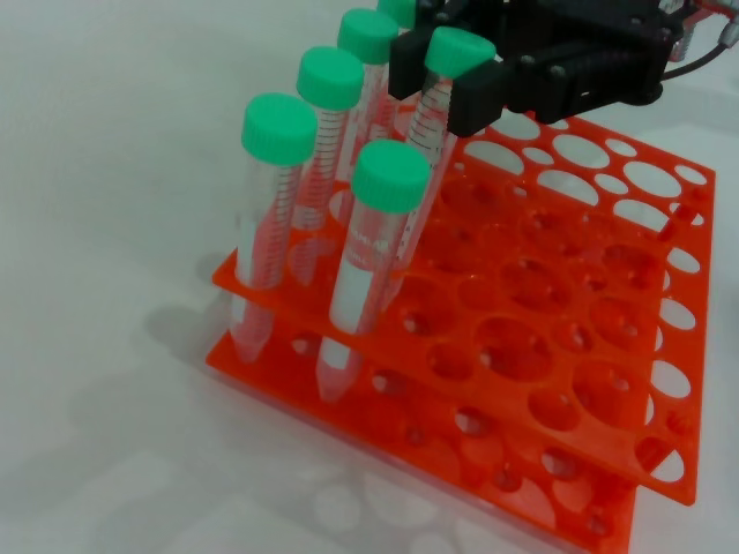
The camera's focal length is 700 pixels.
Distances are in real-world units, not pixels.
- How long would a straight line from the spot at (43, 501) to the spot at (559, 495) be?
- 170 mm
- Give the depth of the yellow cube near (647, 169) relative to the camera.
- This photo doesn't show any yellow cube.
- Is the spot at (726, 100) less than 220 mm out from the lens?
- No
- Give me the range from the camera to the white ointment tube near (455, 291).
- I'd need a view that shows the white ointment tube, and this one doesn't.
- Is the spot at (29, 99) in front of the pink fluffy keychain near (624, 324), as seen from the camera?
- I can't find the pink fluffy keychain in this picture.
